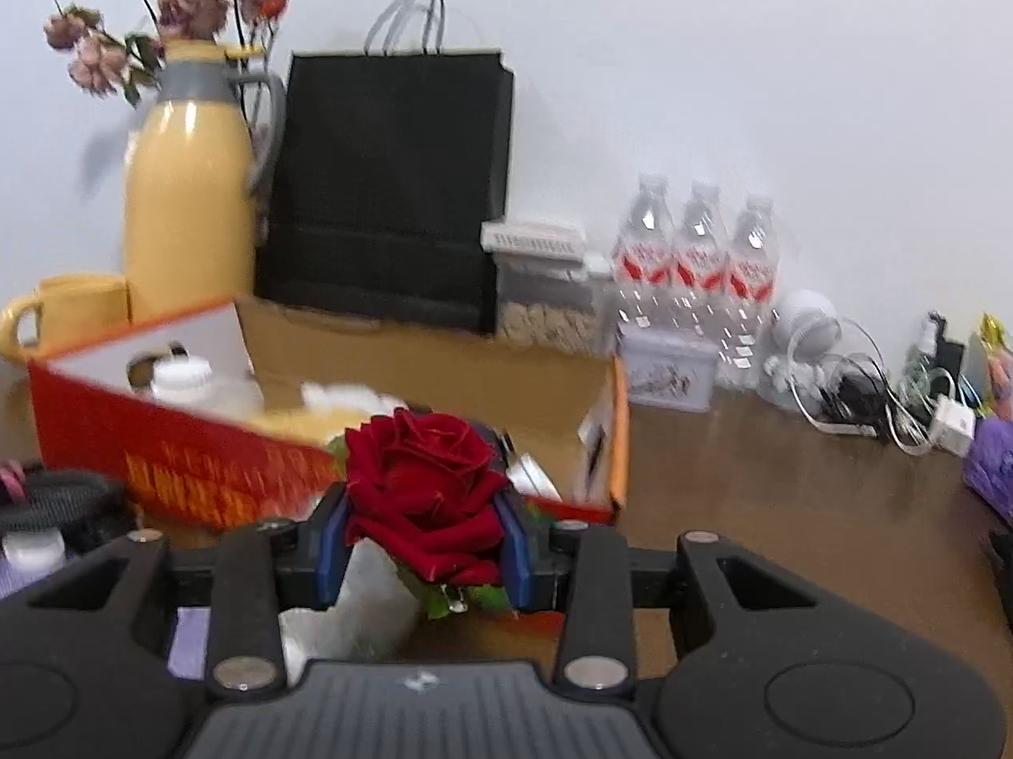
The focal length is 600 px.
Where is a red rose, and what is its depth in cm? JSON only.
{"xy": [424, 485], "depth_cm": 13.0}
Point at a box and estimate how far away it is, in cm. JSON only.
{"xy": [563, 406], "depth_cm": 43.9}
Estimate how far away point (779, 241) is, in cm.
60.4
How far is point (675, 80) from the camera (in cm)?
59.4
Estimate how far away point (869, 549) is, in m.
0.299
